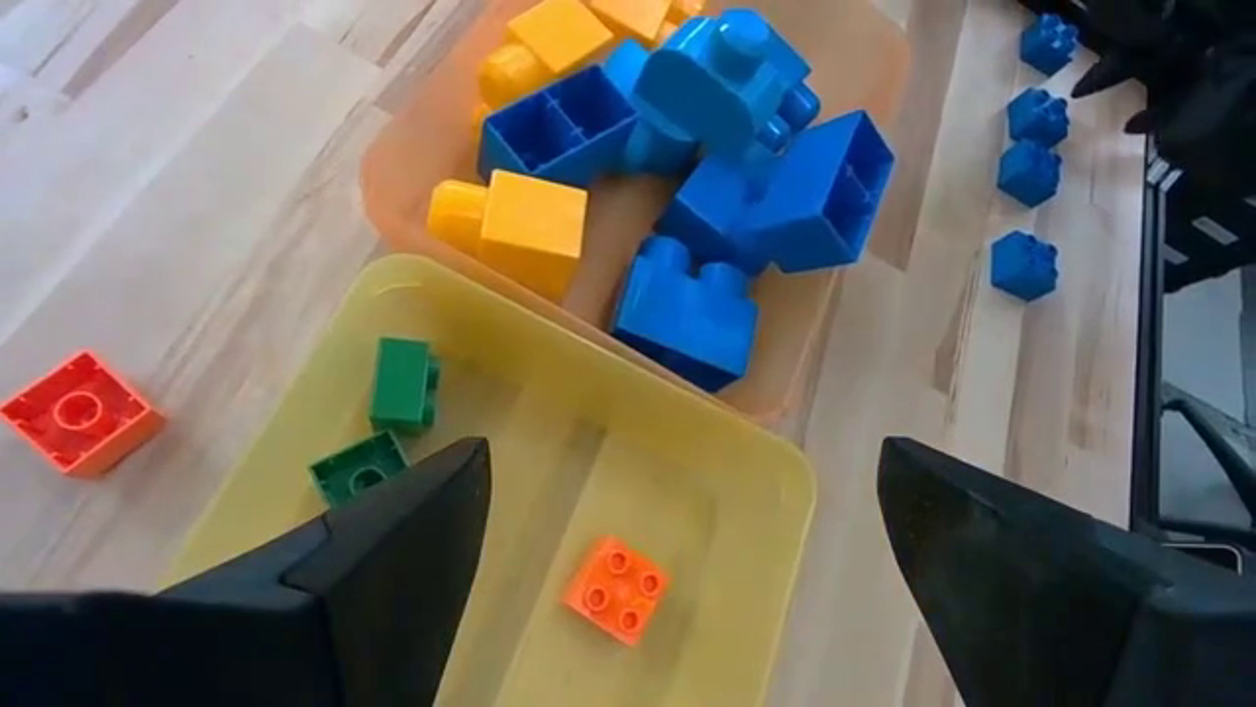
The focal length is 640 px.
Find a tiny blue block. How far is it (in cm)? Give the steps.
Pixel: (1023, 256)
Opposite edges: (1024, 234), (1024, 299)
Apparent span = 299 − 234 = 65 px
True span ≈ 4.0 cm
Distance from the camera = focal length × true span / apparent span = 640 × 4.0 / 65 = 39.4 cm
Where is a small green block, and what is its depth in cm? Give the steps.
Pixel: (407, 366)
Opposite edges: (400, 433), (410, 341)
Apparent span = √((410 − 400)² + (433 − 341)²) = 93 px
True span ≈ 3.5 cm
Distance from the camera = focal length × true span / apparent span = 640 × 3.5 / 93 = 24.1 cm
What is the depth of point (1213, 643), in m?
0.05
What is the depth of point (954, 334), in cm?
37.9
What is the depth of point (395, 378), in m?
0.24
